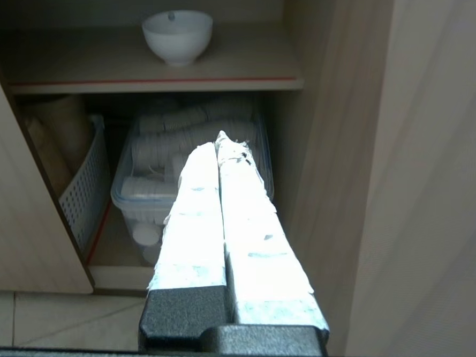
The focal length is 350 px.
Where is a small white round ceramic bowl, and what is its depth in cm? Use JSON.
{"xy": [172, 38], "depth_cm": 52.2}
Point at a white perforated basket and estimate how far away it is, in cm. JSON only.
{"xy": [86, 193], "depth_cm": 78.6}
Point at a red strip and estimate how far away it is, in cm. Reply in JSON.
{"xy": [98, 235], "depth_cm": 84.5}
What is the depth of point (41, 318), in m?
0.78
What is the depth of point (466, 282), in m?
0.20
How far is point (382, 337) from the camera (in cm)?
30.4
